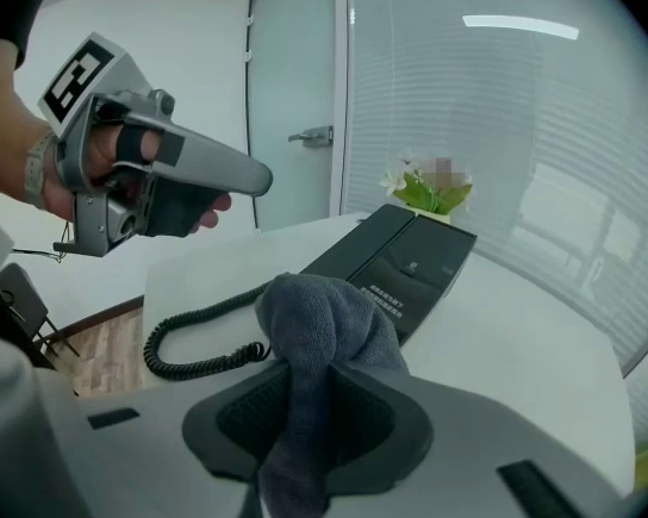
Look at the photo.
How far back from the lens is point (369,154)? Roughly is fine. Reply in plain English.
Answer: The estimated depth of point (369,154) from the camera is 540 millimeters.
What distance separates the phone near (410,257) from the camera? Roughly is fine. Reply in plain English.
Answer: The phone near (410,257) sits 164 millimeters from the camera.
closer one? point (263,387) / point (374,357)
Reply in plain English.
Answer: In this photo, of point (263,387) and point (374,357), the one closer to the camera is point (263,387).
Looking at this photo, what's the depth of point (425,254)? Roughly is fine. Reply in plain English.
Answer: The camera is separated from point (425,254) by 161 millimeters.
Is the distance from the camera to point (154,276) greater than the distance to point (253,244)? (Y/N)
Answer: N
